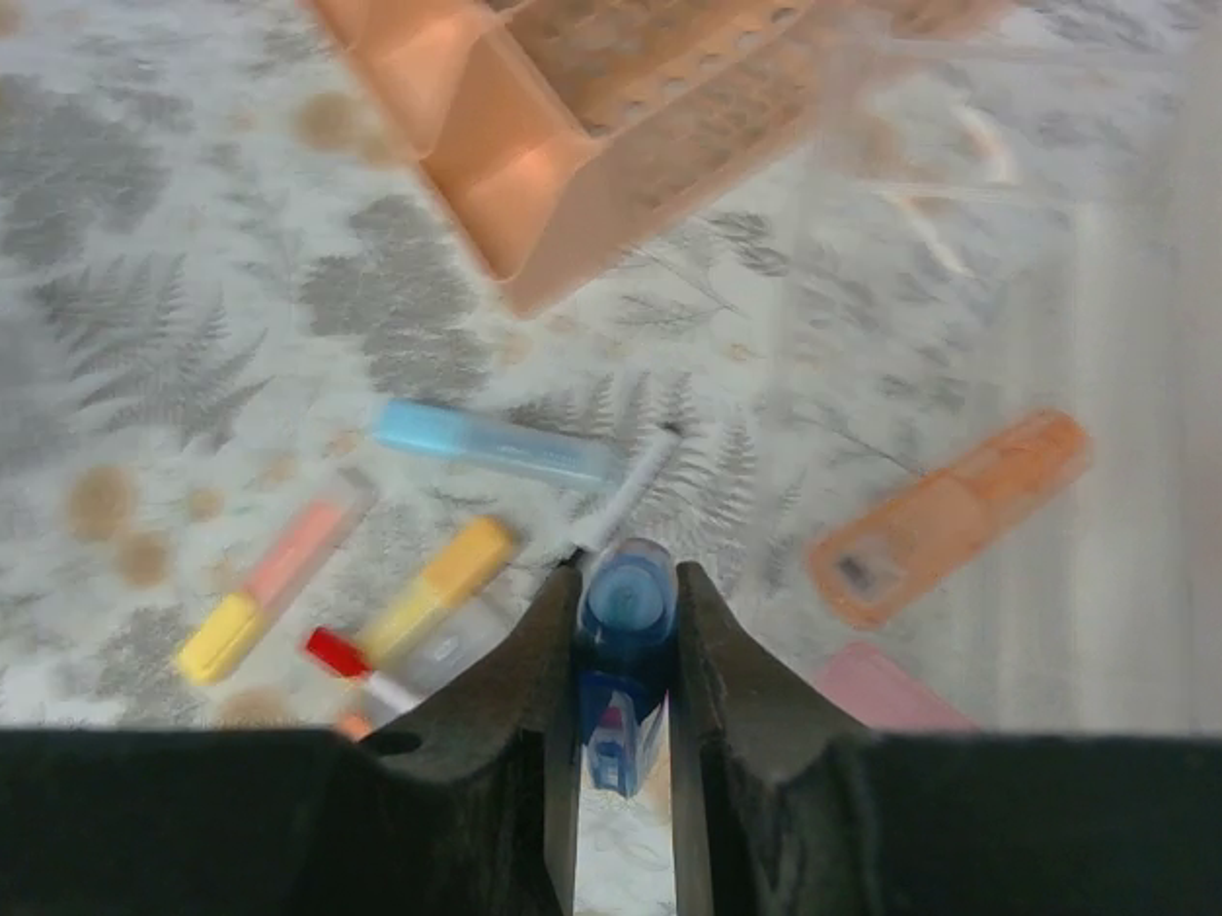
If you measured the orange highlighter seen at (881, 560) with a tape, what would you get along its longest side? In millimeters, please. 84 mm
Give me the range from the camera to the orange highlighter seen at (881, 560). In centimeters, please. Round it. 23 cm
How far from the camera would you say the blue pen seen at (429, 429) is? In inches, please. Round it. 16 in
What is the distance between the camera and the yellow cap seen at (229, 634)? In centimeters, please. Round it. 38 cm
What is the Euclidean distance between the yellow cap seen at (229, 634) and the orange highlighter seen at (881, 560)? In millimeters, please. 301 mm
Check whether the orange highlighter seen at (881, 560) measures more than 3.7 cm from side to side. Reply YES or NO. NO
